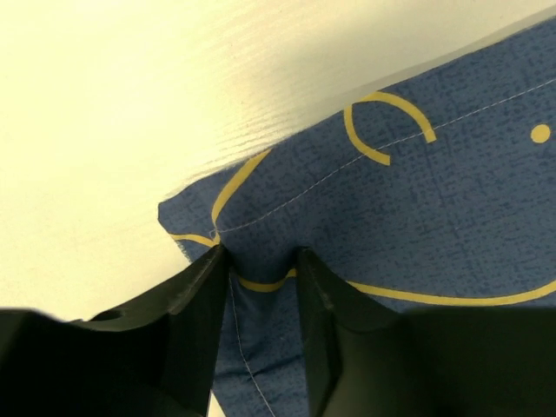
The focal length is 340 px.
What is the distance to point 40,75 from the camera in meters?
0.145

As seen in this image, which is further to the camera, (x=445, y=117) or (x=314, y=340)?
(x=445, y=117)

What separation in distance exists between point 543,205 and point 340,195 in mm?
76

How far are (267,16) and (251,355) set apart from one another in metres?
0.142

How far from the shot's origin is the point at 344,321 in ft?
0.222

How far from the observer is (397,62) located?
12.4 centimetres

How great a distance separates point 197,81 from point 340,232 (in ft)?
0.275

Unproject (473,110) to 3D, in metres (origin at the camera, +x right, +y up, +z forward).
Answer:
(0.072, 0.037, 0.121)

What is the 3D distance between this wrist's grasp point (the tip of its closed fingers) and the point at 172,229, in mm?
41

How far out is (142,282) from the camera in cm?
15.9

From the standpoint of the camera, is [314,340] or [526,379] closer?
[526,379]

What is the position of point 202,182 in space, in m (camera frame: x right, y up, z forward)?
(-0.030, 0.013, 0.142)

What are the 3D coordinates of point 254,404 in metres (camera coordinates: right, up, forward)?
(-0.010, -0.089, 0.157)

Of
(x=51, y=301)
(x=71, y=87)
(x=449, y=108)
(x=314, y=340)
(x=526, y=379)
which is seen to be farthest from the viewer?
(x=51, y=301)

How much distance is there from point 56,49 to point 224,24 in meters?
0.074

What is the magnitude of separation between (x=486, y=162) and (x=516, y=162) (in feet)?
0.034

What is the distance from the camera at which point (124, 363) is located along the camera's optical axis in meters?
0.053

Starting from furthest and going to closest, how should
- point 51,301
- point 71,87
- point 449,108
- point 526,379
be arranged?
point 51,301
point 71,87
point 449,108
point 526,379

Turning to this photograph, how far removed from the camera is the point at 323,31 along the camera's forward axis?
12.6 cm

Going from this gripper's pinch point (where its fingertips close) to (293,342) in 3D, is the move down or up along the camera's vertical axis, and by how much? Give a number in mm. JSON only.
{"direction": "down", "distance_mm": 41}

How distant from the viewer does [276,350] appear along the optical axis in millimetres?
153

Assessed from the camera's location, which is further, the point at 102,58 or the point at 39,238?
the point at 39,238

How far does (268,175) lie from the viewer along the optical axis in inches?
5.20

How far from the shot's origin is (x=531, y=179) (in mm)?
125

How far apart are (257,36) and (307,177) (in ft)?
0.187

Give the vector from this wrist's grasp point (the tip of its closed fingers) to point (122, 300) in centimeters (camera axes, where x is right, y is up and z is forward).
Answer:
(-6.8, -2.4, 1.3)

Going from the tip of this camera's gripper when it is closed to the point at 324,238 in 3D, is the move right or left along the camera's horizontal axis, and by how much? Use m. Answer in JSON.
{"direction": "right", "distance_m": 0.026}
